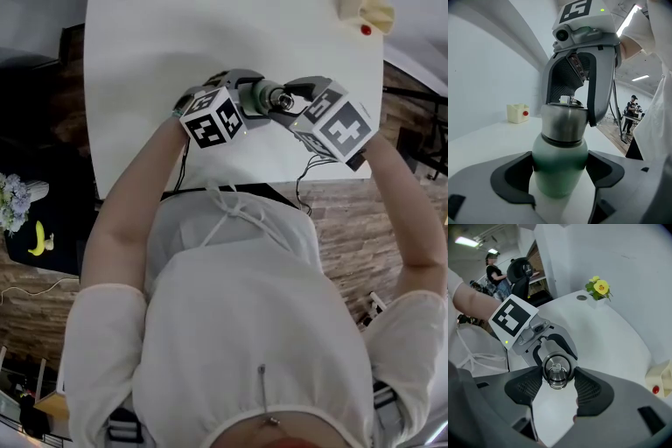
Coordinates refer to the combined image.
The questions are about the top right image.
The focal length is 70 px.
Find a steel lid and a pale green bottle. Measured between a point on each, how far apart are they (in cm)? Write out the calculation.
Steel lid: at (564, 123), depth ≈ 6.8 cm
Pale green bottle: at (559, 171), depth ≈ 7.1 cm
Offset in the image plane ≈ 6.0 cm
Depth offset = 7.1 − 6.8 = 0.3 cm
Straight-line distance = √(offset in the image plane² + depth offset²) = √(6.0² + 0.3²) = 6.0 cm
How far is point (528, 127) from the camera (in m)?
0.349
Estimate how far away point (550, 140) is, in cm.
7.7
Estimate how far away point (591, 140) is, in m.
0.278
